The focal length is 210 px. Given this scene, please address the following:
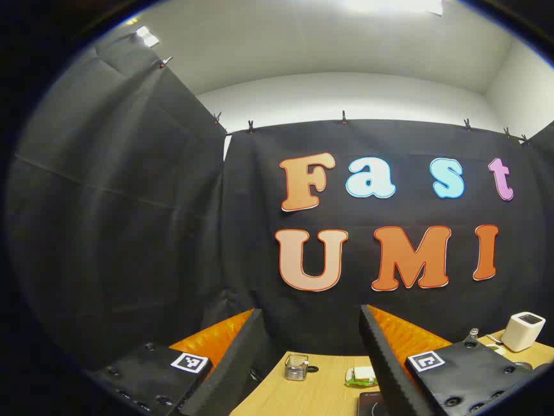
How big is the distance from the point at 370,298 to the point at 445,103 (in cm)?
199.7

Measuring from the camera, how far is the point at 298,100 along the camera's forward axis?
1.618 meters

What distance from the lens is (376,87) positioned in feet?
4.718

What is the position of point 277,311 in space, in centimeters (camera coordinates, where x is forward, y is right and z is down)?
(80.7, -1.0, 51.6)

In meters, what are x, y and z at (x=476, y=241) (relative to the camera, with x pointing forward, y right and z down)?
(0.559, 0.851, 0.154)

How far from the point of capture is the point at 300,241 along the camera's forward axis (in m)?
0.842

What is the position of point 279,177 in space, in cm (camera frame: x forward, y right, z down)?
(96.8, 1.1, -16.5)

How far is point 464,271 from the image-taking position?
551 mm

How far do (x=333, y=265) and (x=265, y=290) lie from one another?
13.16 inches

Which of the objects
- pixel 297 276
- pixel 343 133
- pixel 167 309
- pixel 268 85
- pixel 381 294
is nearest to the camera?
pixel 167 309

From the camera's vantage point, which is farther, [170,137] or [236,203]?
[236,203]

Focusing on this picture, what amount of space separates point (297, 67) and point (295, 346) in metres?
2.627

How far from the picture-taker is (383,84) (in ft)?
4.697

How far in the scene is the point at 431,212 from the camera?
67.4 centimetres

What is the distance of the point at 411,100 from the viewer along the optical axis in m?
1.293

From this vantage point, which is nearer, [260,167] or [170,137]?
[170,137]

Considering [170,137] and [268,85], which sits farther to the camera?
[268,85]

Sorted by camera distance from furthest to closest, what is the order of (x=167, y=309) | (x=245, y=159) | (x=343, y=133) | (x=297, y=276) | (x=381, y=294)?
(x=245, y=159), (x=343, y=133), (x=297, y=276), (x=381, y=294), (x=167, y=309)

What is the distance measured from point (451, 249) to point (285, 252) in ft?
2.372

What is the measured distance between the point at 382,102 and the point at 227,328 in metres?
1.908

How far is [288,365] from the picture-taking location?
49.6cm

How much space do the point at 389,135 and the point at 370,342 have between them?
1.038 m

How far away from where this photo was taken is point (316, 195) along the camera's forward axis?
879 millimetres
